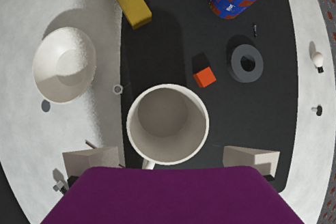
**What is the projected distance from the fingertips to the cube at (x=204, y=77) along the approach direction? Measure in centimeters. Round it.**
15

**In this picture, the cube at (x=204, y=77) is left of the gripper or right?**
right

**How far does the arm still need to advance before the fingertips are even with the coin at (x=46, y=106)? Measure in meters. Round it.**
0.15

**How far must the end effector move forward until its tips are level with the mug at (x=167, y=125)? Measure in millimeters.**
165

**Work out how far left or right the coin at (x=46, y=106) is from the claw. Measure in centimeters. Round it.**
left 23

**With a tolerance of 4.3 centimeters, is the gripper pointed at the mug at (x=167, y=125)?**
Yep

